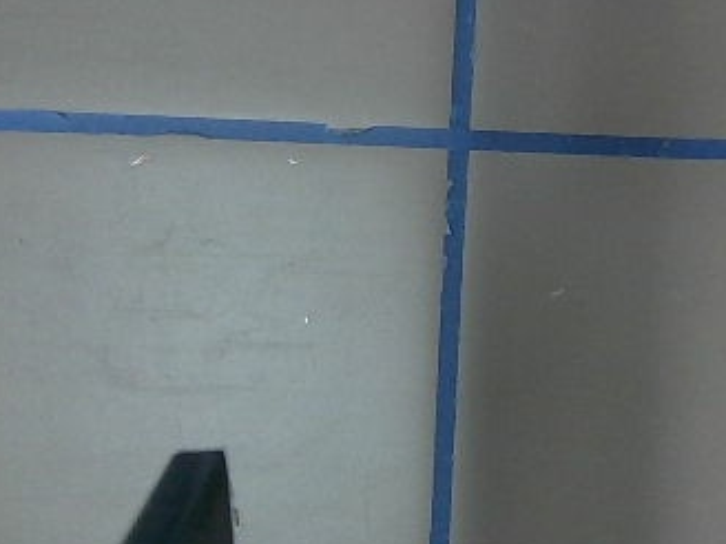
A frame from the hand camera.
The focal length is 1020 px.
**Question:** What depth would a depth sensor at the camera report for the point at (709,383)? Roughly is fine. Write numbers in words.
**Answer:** fifty centimetres

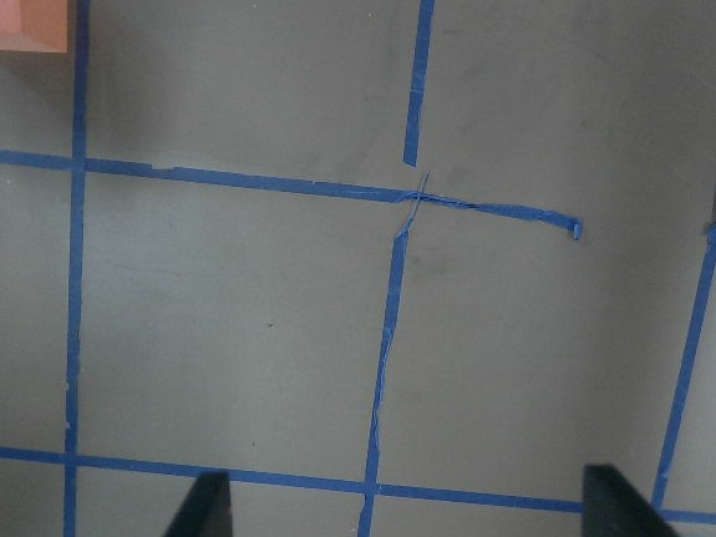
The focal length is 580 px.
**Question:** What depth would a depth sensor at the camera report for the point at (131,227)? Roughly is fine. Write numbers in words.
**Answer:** forty-four centimetres

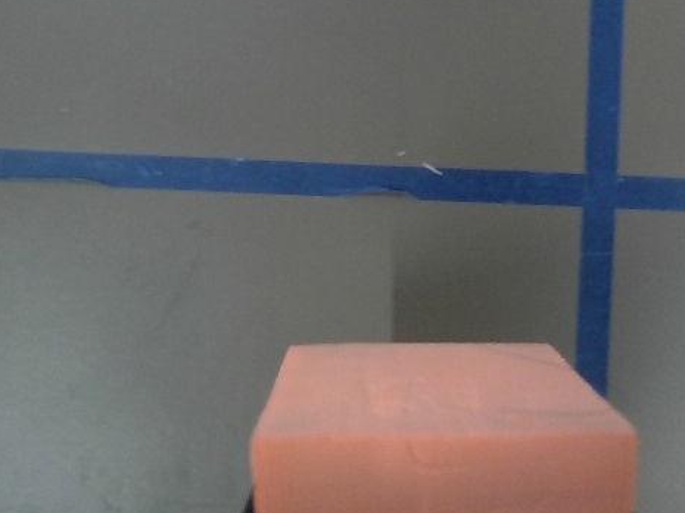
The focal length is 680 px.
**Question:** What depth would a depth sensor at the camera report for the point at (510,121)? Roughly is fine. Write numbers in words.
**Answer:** twenty centimetres

